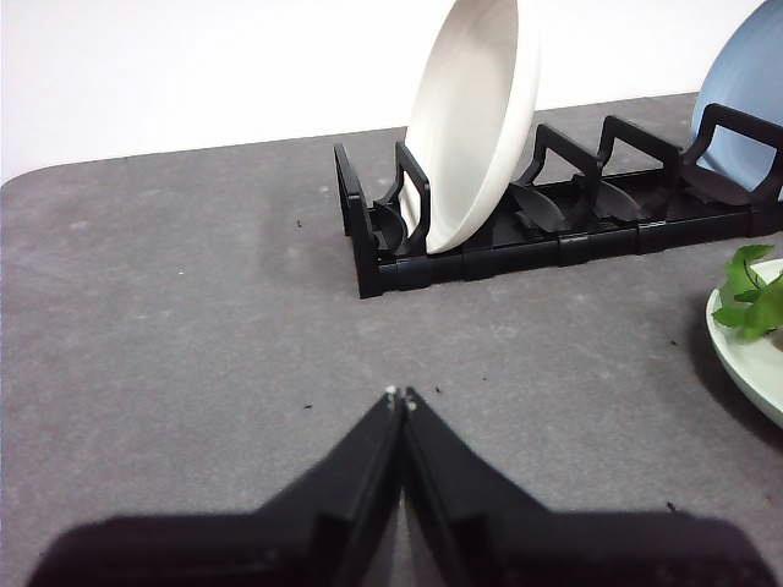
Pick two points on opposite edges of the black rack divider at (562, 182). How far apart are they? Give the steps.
True size ≈ 11.0 cm
Edge pixels: (557, 131), (571, 264)
Size in the image = sqrt((571 - 557)^2 + (264 - 131)^2) = 134 px
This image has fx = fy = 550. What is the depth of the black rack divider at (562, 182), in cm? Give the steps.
Distance from the camera = focal length * true size / size in the image = 550 * 11.0 / 134 = 45.1 cm
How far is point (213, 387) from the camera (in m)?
0.32
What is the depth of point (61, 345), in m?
0.37
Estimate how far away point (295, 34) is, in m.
0.67
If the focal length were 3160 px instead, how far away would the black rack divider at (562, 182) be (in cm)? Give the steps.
Distance from the camera = focal length * true size / size in the image = 3160 * 11.0 / 134 = 259.4 cm
